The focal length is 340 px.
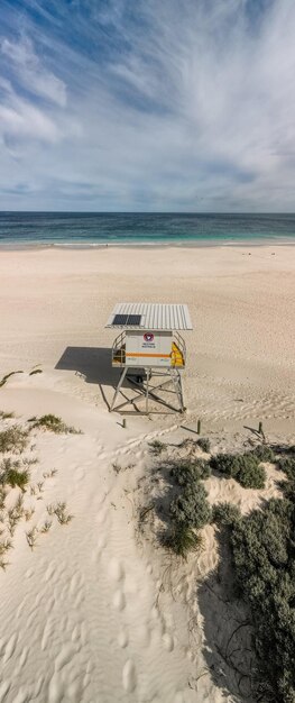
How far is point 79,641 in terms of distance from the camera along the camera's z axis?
279 inches

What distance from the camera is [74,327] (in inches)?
1077

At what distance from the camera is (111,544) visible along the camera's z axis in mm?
8984

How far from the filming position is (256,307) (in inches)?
1255

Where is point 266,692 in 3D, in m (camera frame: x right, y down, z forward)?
(2.22, 6.36, 6.30)

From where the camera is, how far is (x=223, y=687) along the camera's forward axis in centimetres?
657

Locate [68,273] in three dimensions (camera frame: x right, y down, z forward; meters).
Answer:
(-10.31, -10.24, 44.34)

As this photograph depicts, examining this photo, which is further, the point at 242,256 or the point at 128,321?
the point at 242,256

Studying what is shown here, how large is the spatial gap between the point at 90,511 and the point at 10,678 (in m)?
3.80

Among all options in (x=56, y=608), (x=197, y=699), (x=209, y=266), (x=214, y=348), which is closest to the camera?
(x=197, y=699)

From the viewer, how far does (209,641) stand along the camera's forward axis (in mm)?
7195

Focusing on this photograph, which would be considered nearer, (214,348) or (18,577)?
(18,577)

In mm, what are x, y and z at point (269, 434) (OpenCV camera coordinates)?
(5480, 3695, 15133)

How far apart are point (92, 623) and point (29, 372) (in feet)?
49.5

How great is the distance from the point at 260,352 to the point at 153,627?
18.6 metres

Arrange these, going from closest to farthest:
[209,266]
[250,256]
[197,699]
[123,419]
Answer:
[197,699] → [123,419] → [209,266] → [250,256]

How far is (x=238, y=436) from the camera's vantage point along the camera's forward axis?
1436 centimetres

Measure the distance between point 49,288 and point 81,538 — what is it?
1282 inches

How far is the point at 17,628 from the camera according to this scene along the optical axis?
7.36 m

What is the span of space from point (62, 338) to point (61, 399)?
29.7 ft

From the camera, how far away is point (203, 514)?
28.7ft

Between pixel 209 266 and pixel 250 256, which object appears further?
pixel 250 256

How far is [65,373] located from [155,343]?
7.24 m
